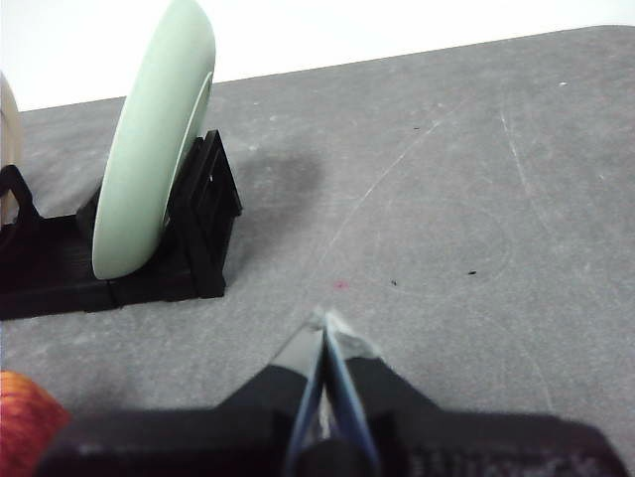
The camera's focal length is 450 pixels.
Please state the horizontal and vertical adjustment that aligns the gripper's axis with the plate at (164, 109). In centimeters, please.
left: 8.3 centimeters, up: 5.0 centimeters
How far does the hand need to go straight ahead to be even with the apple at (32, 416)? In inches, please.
1.3 inches
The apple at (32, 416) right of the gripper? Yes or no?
no
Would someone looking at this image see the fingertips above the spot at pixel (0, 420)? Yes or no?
yes
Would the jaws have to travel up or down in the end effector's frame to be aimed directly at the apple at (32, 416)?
down
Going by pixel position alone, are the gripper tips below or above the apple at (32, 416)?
above
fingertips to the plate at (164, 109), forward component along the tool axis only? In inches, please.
4.9 inches
